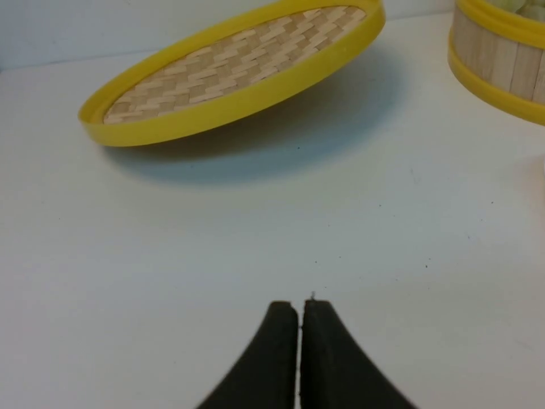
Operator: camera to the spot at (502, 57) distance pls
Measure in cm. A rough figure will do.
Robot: 37
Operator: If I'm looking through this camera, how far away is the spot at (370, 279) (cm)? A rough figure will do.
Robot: 29
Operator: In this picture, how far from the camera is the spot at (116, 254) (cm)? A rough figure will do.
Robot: 32
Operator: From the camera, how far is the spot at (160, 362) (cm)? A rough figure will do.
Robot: 26
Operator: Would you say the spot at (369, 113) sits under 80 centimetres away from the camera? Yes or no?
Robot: yes
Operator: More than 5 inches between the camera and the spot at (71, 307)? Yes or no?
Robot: yes
